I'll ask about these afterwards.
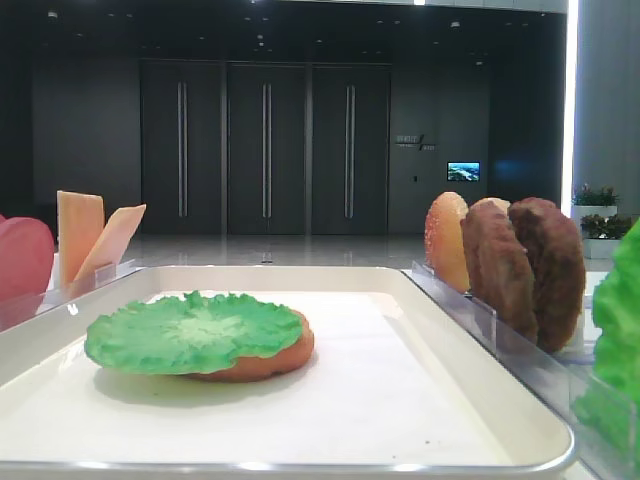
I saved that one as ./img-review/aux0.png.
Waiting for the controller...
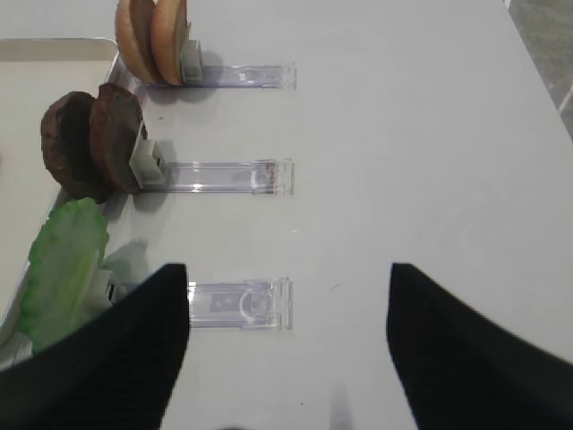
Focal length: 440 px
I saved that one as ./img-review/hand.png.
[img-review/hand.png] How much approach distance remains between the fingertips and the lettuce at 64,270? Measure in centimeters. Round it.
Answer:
13 centimeters
